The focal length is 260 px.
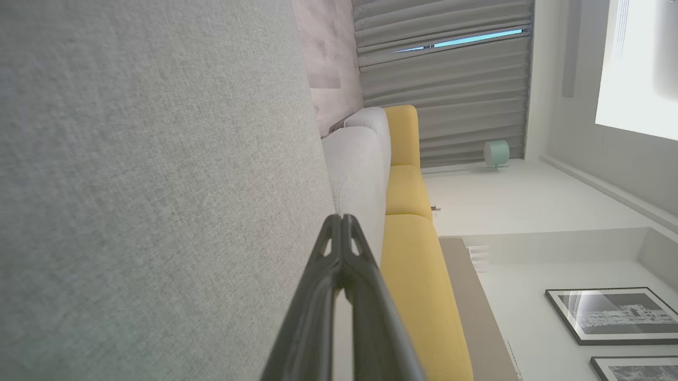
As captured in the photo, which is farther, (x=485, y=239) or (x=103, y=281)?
(x=485, y=239)

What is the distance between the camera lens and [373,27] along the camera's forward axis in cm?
317.3

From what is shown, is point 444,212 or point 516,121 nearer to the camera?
point 444,212

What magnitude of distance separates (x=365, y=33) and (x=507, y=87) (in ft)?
6.199

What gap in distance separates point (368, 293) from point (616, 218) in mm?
2685

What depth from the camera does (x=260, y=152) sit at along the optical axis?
215 millimetres

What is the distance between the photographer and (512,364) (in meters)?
1.000

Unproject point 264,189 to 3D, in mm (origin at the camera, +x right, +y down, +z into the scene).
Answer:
(-62, -10, 215)

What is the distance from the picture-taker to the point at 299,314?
62mm

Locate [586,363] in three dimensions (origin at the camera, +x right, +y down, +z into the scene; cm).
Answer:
(123.3, 80.6, 120.7)

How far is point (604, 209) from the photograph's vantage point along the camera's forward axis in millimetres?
1953

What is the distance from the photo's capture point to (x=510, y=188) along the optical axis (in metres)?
2.602

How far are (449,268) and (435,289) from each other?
2.136 ft

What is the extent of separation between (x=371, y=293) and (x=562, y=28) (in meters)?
4.159

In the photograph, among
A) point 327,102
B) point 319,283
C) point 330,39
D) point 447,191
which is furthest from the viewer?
point 447,191

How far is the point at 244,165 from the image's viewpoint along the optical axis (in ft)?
0.632

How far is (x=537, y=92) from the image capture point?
9.974 feet

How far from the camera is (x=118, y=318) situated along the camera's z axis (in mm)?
107

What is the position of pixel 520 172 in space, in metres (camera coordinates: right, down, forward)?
(2.108, -0.338, 2.950)

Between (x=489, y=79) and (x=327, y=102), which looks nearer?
(x=327, y=102)

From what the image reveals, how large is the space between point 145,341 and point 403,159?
284.9 cm

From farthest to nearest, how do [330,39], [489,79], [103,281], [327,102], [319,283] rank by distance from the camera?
[489,79] → [330,39] → [327,102] → [103,281] → [319,283]

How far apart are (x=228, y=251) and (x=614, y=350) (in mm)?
1962
